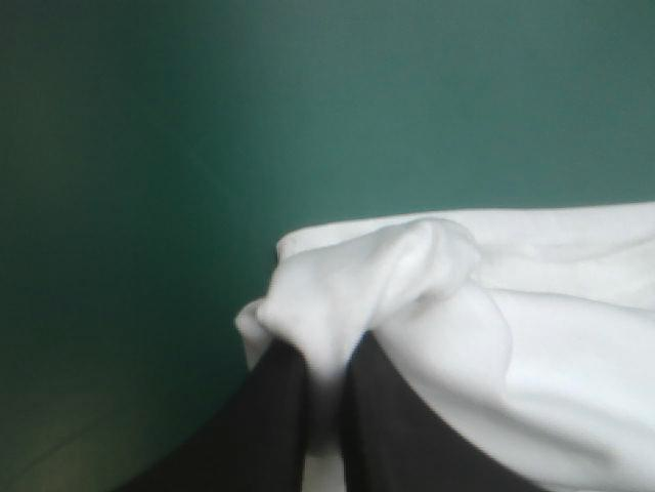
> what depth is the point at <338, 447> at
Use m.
0.112 m
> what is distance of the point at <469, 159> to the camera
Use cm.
26.4 cm
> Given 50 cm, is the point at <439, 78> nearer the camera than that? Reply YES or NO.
YES
